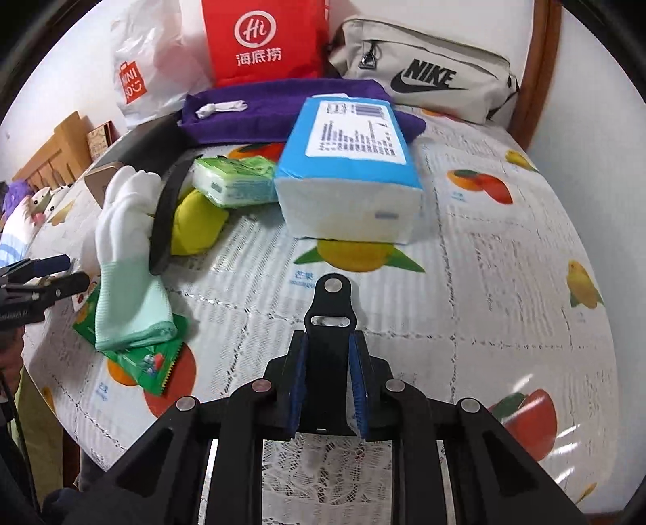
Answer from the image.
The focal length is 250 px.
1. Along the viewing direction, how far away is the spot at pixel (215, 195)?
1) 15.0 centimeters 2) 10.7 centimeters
1
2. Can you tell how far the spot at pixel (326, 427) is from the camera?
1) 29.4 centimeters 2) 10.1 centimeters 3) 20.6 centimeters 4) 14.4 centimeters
2
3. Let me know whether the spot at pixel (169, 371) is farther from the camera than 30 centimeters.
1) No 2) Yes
1
